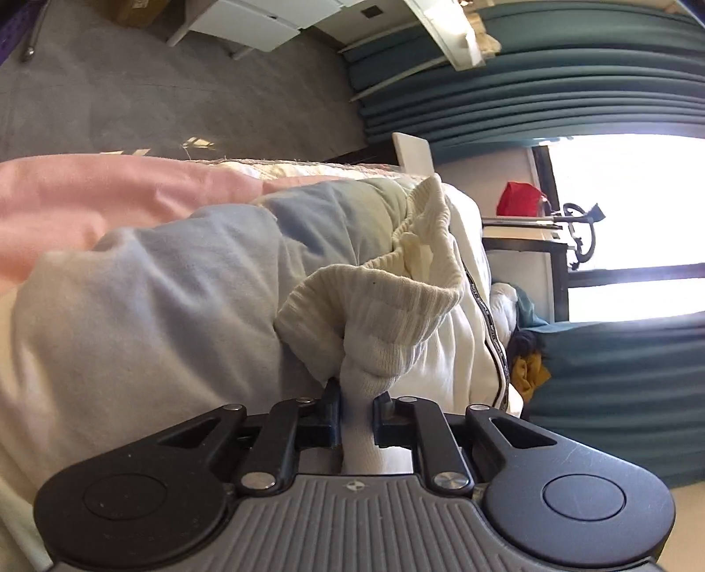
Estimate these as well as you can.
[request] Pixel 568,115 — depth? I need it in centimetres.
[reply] Pixel 568,115 sits about 116 cm away.
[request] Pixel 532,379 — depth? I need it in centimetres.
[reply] Pixel 532,379 sits about 144 cm away.
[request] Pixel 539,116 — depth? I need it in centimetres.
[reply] Pixel 539,116 sits about 124 cm away.
